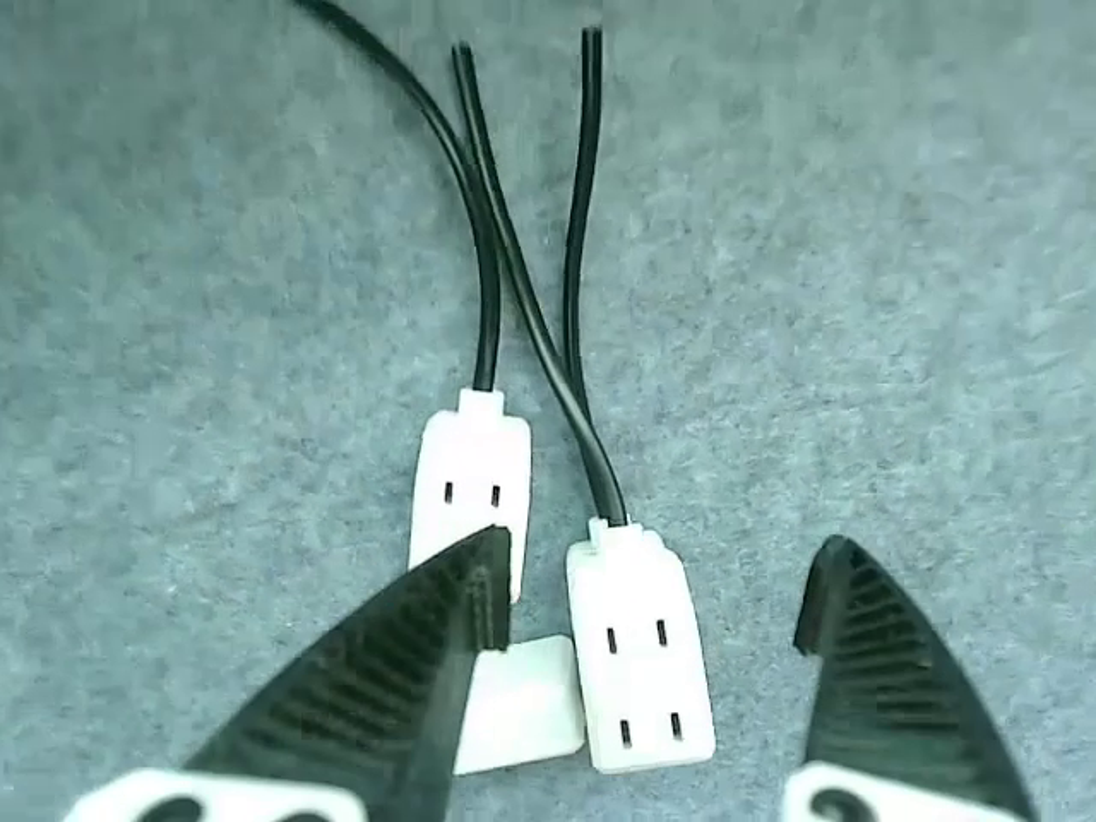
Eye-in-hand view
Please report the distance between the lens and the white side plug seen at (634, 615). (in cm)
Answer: about 20.2 cm
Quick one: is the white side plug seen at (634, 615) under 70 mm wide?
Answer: yes
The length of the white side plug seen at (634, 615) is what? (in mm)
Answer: about 60 mm
